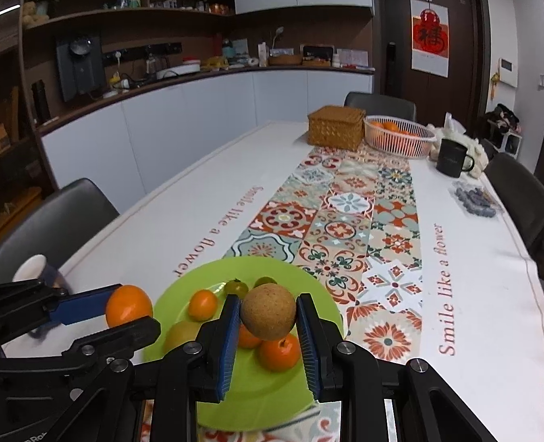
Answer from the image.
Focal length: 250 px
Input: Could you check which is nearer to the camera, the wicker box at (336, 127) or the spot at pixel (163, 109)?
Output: The wicker box at (336, 127) is the nearer one.
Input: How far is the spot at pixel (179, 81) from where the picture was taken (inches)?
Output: I'd say 43.2 in.
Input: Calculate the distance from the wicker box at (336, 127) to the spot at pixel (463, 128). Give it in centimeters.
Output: About 47.3 cm, straight-line.
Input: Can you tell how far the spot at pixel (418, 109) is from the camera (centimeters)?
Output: I'd estimate 170.4 cm.
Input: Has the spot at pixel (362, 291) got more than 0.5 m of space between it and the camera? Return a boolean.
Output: False
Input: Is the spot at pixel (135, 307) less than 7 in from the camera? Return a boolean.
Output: True
